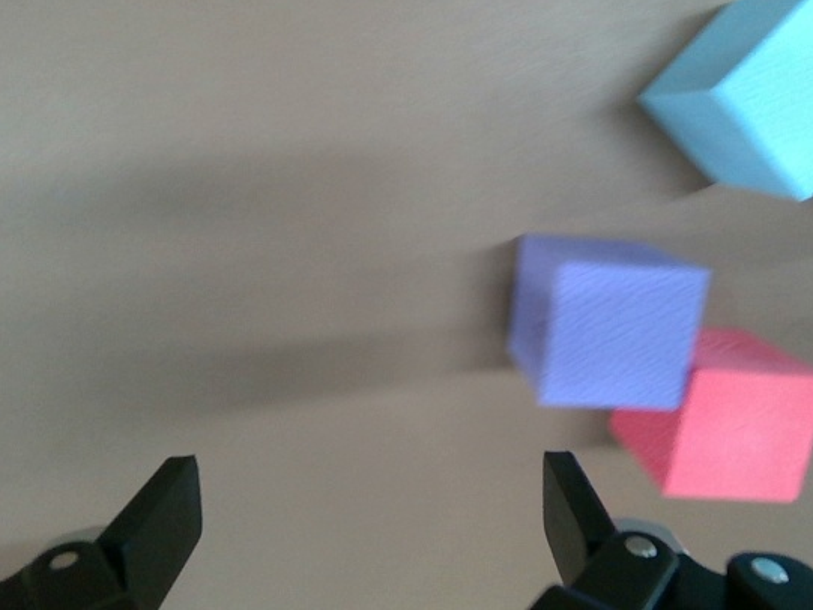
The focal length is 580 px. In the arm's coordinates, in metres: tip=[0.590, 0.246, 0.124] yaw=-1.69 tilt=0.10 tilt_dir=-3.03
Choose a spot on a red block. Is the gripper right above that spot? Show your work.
Red block: at (737, 415)
Spot straight below the gripper: (380, 319)
Gap right in the image ≈ 0.150 m
Gap up in the image ≈ -0.028 m
Image right, in the arm's axes = (cos(yaw), sin(yaw)) = (cos(-1.69), sin(-1.69)) = (-0.119, -0.993)
Image up, in the arm's axes = (-sin(yaw), cos(yaw)) = (0.993, -0.119)
Move = gap right × image right + gap up × image up = 0.150 × (-0.119, -0.993) + (-0.028) × (0.993, -0.119) = (-0.046, -0.146) m
Target = tip + move = (0.590, 0.246) + (-0.046, -0.146) = (0.544, 0.100) m
Distance to move = √((-0.046)² + (-0.146)²) = 0.153 m
Lined up (within 0.02 m)? 0.153 ≥ 0.02, so no
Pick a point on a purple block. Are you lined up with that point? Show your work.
Purple block: at (612, 320)
Spot straight below the gripper: (380, 319)
Gap right in the image ≈ 0.094 m
Gap up in the image ≈ 0.016 m
Image right, in the arm's axes = (cos(yaw), sin(yaw)) = (cos(-1.69), sin(-1.69)) = (-0.119, -0.993)
Image up, in the arm's axes = (-sin(yaw), cos(yaw)) = (0.993, -0.119)
Move = gap right × image right + gap up × image up = 0.094 × (-0.119, -0.993) + 0.016 × (0.993, -0.119) = (0.005, -0.095) m
Target = tip + move = (0.590, 0.246) + (0.005, -0.095) = (0.595, 0.151) m
Distance to move = √(0.005² + (-0.095)²) = 0.095 m
Lined up (within 0.02 m)? 0.095 ≥ 0.02, so no
